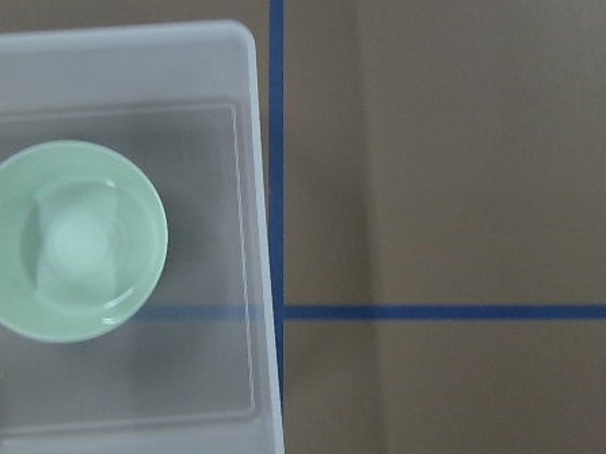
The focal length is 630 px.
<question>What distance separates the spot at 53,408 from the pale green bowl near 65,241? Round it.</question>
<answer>11 cm.</answer>
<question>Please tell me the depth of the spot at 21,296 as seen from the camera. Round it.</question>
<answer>39 cm.</answer>
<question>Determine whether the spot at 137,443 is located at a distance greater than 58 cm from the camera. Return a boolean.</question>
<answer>False</answer>
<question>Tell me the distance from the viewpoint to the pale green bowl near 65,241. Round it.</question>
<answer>41 cm.</answer>
